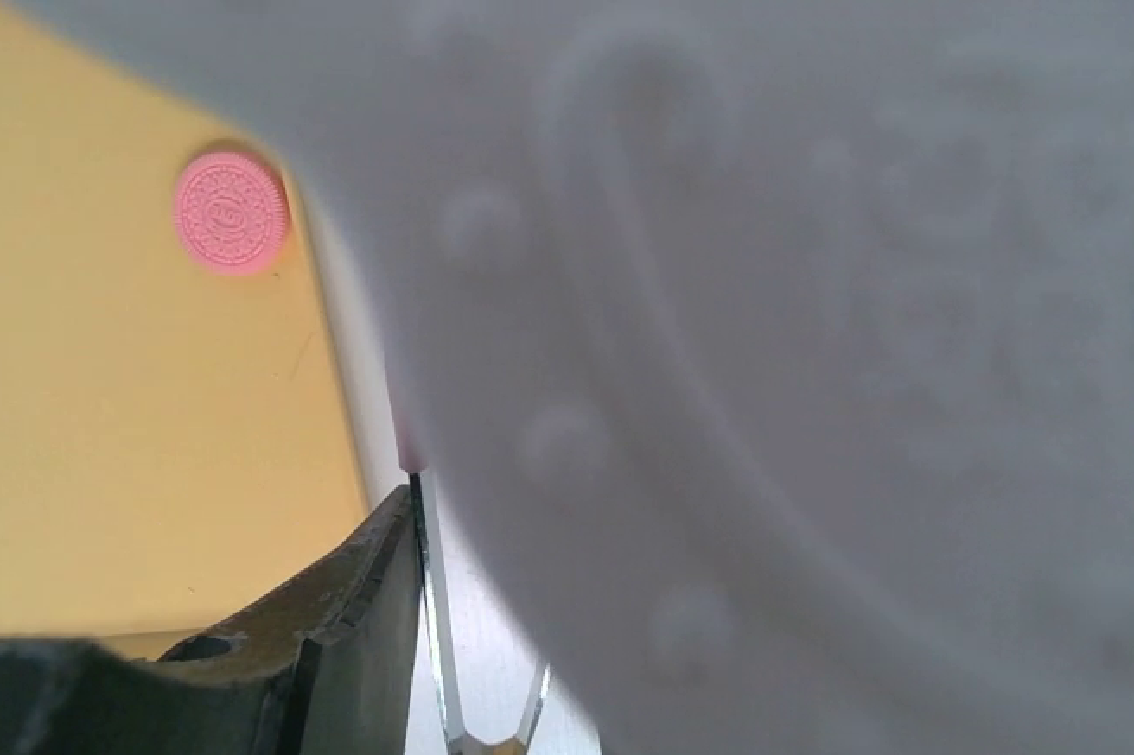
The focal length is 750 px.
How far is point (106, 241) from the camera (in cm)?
28.5
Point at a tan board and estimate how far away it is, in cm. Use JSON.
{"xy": [82, 393], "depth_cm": 30.4}
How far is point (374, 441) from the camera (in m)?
0.29
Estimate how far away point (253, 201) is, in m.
0.27
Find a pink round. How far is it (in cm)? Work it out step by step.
Pixel: (234, 220)
Edge pixels: (177, 186), (284, 240)
Size in pixels = √((284 - 177)² + (240 - 186)²) = 120 px
Real size ≈ 4.5 cm
Depth = focal length × real size / size in pixels = 750 × 4.5 / 120 = 28.1 cm
